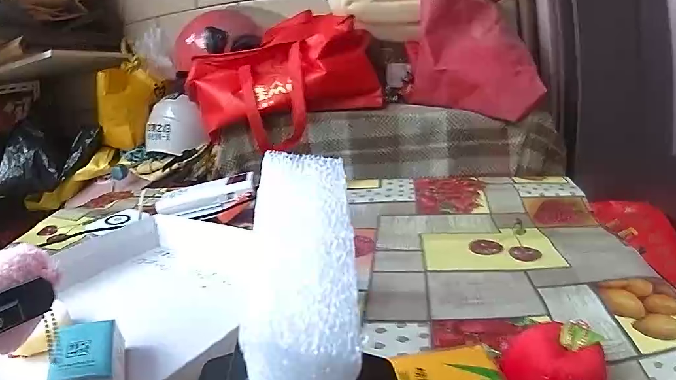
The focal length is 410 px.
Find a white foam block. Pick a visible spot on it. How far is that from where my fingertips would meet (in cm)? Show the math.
Where the fingertips would meet: at (300, 331), depth ≈ 12.9 cm
White foam block: at (299, 330), depth ≈ 6.1 cm
Ahead = object depth − fingertip depth = 6.1 − 12.9 = -6.8 cm
Right of the fingertips ≈ -0.1 cm
Down from the fingertips ≈ -1.9 cm
Distance = √(ahead² + right² + down²) = √((-6.8)² + (-0.1)² + (-1.9)²) = 7.1 cm
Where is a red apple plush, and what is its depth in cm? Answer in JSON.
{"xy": [560, 360], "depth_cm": 17.7}
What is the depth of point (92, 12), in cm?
100.8
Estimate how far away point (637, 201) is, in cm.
64.4
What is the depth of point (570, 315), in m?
0.27
